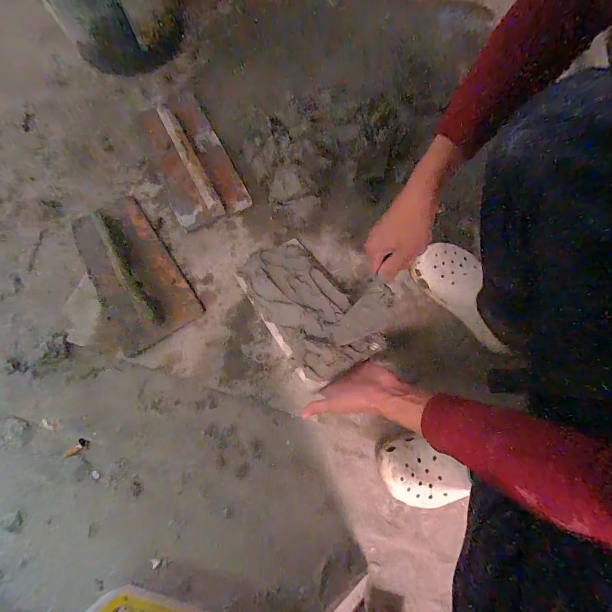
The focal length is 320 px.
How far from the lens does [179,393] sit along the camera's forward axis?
55.2cm

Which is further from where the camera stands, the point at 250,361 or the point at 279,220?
the point at 279,220

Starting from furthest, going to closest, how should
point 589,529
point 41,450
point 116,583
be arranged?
point 41,450, point 116,583, point 589,529

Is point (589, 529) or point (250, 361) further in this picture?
point (250, 361)

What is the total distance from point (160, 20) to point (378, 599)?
3.440ft

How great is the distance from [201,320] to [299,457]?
0.947 ft

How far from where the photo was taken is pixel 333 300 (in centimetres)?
52.2

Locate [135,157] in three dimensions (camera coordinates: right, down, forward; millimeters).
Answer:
(-337, -293, 658)

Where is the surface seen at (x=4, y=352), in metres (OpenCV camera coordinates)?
(-0.525, 0.082, 0.572)

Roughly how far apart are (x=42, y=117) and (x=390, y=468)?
0.93 metres

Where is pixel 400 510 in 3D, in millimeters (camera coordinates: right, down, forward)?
(151, 327, 502)

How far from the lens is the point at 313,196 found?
609 millimetres

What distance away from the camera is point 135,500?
515 millimetres

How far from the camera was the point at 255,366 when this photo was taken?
1.834 ft

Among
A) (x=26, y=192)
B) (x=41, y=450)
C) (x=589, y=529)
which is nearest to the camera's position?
(x=589, y=529)

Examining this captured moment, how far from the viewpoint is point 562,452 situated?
0.876 ft

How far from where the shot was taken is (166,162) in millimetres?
656

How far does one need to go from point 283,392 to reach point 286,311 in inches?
5.41

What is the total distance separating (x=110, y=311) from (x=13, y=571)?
0.41 m

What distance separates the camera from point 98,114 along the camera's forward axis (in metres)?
0.69

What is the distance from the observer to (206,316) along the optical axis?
1.898ft

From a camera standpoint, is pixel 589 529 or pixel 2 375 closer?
pixel 589 529

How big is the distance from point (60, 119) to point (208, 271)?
453 mm
